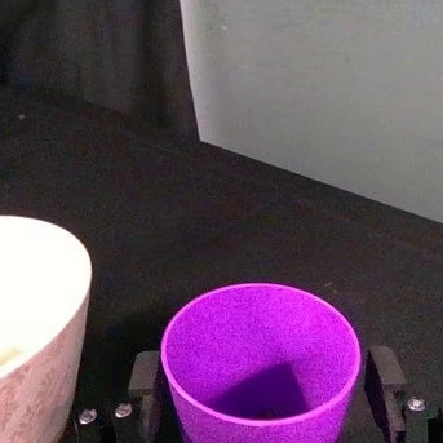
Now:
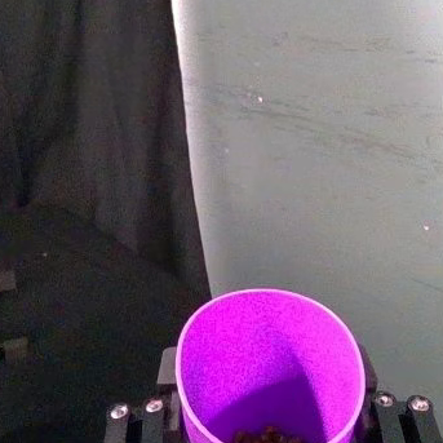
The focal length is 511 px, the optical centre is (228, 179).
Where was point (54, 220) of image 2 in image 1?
[33, 94]
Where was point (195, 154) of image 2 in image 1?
[190, 39]
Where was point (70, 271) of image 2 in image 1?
[48, 128]
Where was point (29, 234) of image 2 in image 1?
[4, 104]
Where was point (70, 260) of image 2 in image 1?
[49, 120]
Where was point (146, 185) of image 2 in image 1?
[136, 68]
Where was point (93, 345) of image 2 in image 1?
[72, 183]
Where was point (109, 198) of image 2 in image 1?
[95, 84]
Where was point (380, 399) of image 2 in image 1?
on the gripper
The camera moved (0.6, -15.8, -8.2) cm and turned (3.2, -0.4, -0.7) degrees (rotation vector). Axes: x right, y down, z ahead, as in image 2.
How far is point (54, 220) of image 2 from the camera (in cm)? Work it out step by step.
Same point in image 1: (33, 94)
Lens distortion: small
With the camera's turn undone = (33, 94) rotated by (-3.2, 0.4, 0.7) degrees = (39, 121)
Shift in y = 121 − 220 = -99 px
Pixels from centre = 121 − 179 = -58 px
Depth = (focal length × move down − pixels from centre × move ahead) ÷ shift = (511 × (-15.8) − (-58) × (-8.2)) ÷ (-99) = (-8073.8 − 475.6) ÷ (-99) = -8549.4 ÷ (-99) = 86.4 cm
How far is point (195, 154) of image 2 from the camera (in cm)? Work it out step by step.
Same point in image 1: (190, 39)
Lens distortion: small
With the camera's turn undone = (190, 39) rotated by (-3.2, 0.4, 0.7) degrees = (196, 69)
Shift in y = 69 − 154 = -85 px
Pixels from centre = 69 − 179 = -110 px
Depth = (focal length × move down − pixels from centre × move ahead) ÷ shift = (511 × (-15.8) − (-110) × (-8.2)) ÷ (-85) = (-8073.8 − 902) ÷ (-85) = -8975.8 ÷ (-85) = 105.6 cm
